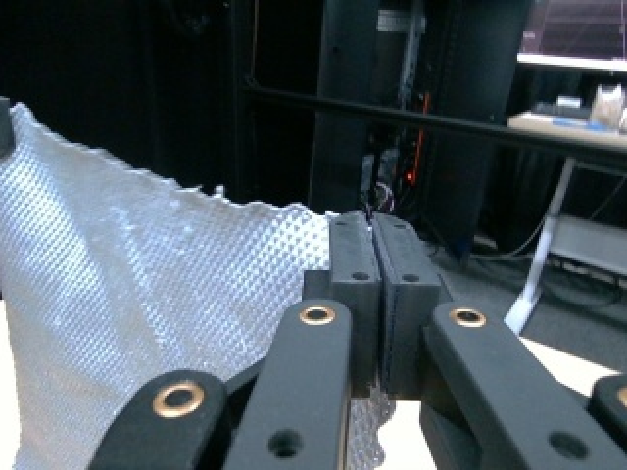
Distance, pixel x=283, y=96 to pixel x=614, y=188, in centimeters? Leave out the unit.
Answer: 129.4
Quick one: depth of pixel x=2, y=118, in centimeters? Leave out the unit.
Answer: 19.4
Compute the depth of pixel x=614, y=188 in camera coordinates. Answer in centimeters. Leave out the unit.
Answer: 157.3
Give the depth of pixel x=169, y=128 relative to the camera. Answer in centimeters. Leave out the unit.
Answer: 138.8
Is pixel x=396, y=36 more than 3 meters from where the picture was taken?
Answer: No
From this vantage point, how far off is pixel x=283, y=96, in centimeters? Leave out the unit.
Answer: 135.9
